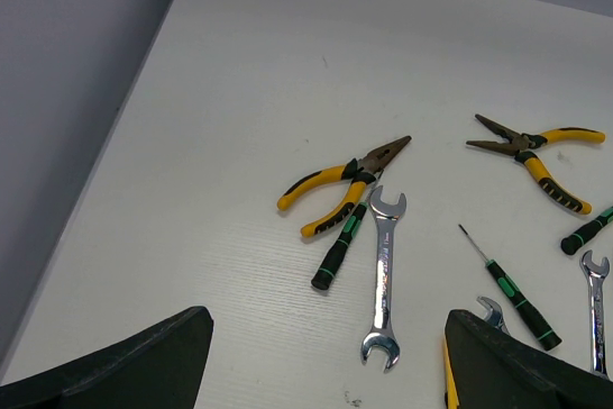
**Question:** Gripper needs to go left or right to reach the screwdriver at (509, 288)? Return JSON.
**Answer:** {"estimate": "right"}

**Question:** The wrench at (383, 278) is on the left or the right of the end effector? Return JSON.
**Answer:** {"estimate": "right"}

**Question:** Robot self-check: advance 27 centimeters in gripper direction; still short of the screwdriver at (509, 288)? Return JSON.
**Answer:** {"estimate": false}

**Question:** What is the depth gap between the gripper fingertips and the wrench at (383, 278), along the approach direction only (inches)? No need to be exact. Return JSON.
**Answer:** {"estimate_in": 7}

